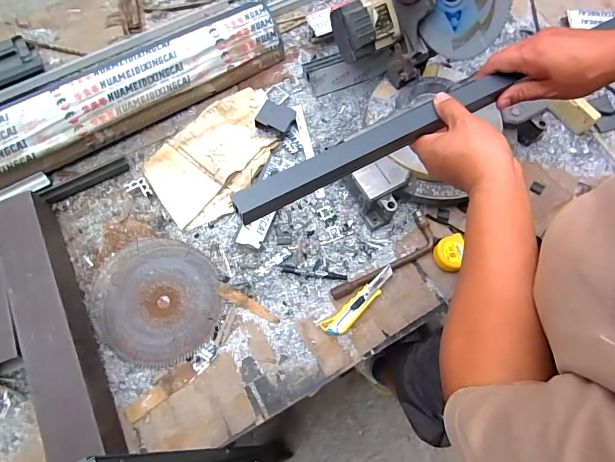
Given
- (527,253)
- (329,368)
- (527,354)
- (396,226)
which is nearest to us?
(527,354)

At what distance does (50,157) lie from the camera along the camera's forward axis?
78.8 centimetres

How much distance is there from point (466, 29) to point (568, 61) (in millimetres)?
242

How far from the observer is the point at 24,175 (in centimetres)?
78.8

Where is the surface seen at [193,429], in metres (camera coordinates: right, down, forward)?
(-0.198, 0.344, 0.649)

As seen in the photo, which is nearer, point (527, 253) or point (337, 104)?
point (527, 253)

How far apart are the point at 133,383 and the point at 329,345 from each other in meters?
0.37

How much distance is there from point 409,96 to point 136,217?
649 millimetres

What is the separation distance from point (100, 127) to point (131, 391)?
1.763ft

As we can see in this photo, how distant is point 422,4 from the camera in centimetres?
66.9

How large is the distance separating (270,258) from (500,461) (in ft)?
1.95

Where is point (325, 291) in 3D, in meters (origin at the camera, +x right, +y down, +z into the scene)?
(0.035, 0.121, 0.749)

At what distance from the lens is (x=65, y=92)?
764mm

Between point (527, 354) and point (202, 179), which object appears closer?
point (527, 354)

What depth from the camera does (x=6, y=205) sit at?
29.28 inches

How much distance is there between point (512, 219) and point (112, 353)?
0.71 m

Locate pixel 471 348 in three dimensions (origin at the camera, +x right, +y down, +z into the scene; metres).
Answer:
(0.141, 0.100, 0.320)

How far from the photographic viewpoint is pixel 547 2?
1.03 meters

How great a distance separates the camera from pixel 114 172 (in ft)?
2.69

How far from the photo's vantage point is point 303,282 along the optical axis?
0.75 metres

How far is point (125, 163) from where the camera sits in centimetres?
83.1

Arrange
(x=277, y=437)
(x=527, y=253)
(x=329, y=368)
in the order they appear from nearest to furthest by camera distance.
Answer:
(x=527, y=253)
(x=329, y=368)
(x=277, y=437)

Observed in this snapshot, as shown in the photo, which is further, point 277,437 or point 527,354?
point 277,437
